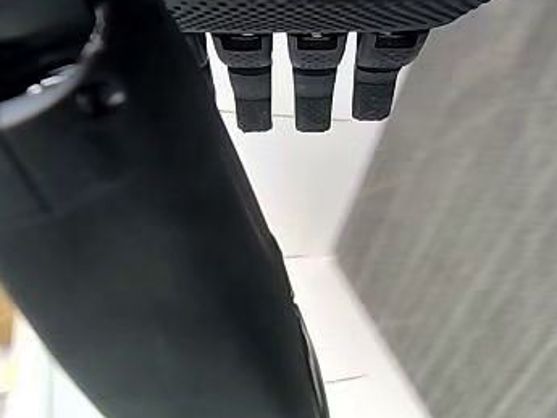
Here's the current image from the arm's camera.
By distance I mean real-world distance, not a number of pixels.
> What distance separates the spot at [431, 236] from the spot at [452, 338]?
Approximately 20.4 cm
> How much distance separates the camera from the spot at [431, 236]?
Approximately 104.1 cm
> At what distance from the camera does the spot at [428, 323] appear?
Approximately 105.3 cm
> Pick the farther one: the spot at [528, 304] or the spot at [107, 405].
The spot at [528, 304]
> Out of the spot at [189, 21] and the spot at [452, 338], which one is the farther away?
The spot at [452, 338]
